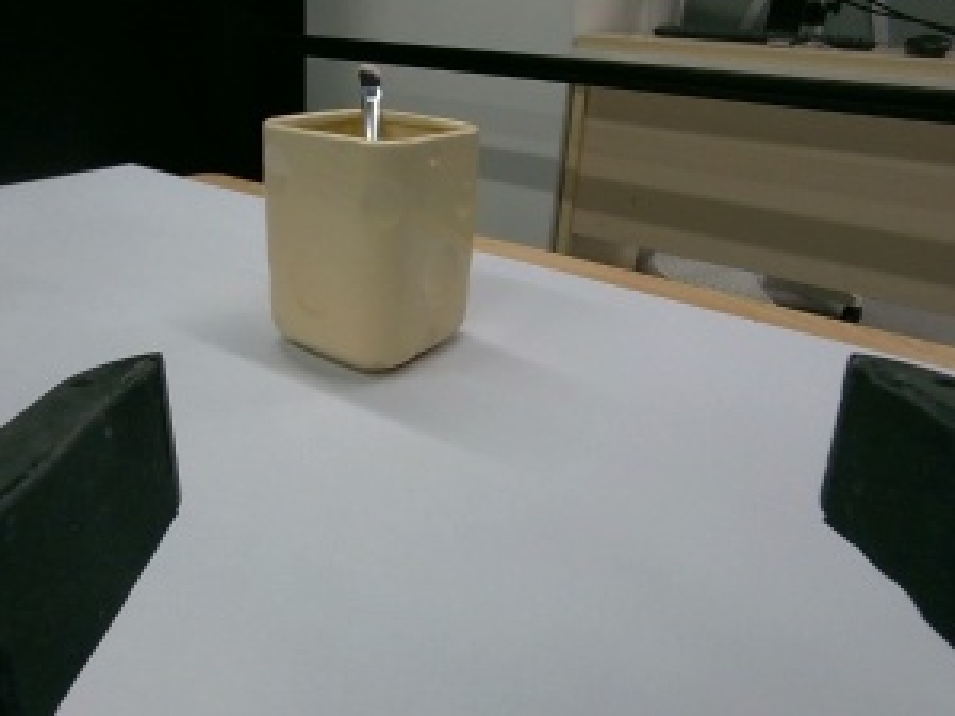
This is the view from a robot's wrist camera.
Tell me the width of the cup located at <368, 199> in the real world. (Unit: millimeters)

Somewhere near 95 mm.

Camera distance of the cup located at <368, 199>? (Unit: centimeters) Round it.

I'd say 29 cm.

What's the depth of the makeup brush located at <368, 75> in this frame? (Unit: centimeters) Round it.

Somewhere near 36 cm.

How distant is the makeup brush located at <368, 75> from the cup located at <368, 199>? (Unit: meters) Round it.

~0.11 m

